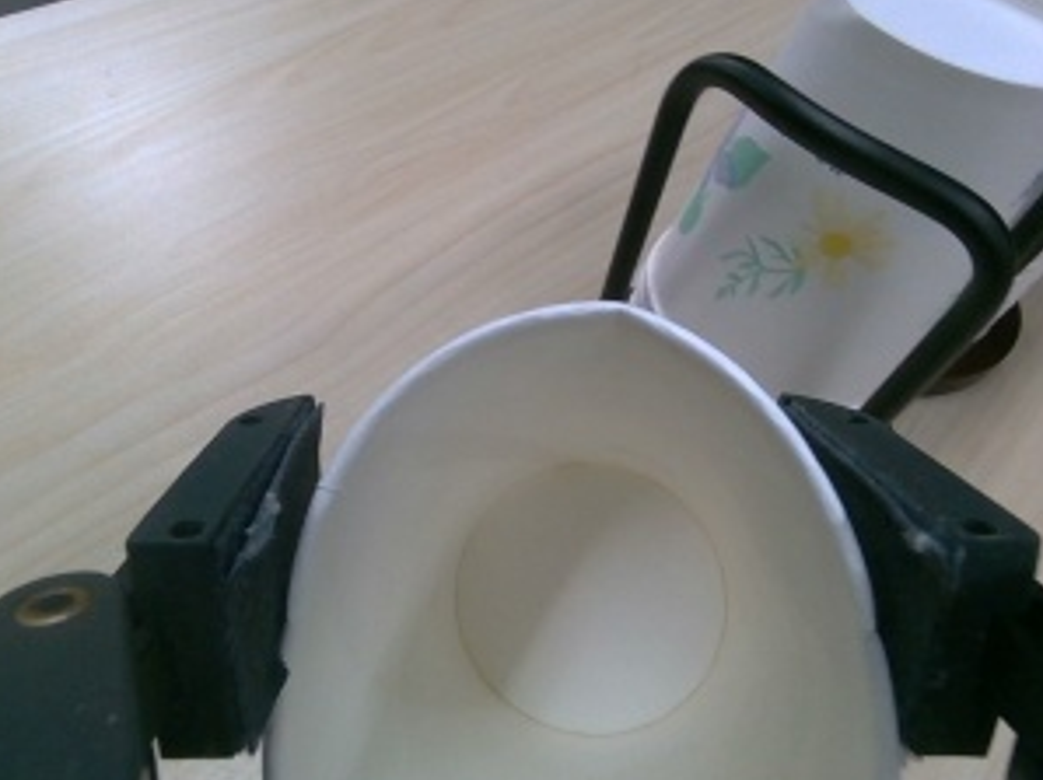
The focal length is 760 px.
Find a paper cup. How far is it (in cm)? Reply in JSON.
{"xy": [582, 645], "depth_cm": 11.7}
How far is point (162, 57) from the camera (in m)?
0.33
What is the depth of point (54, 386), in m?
0.23
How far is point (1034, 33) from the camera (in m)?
0.13
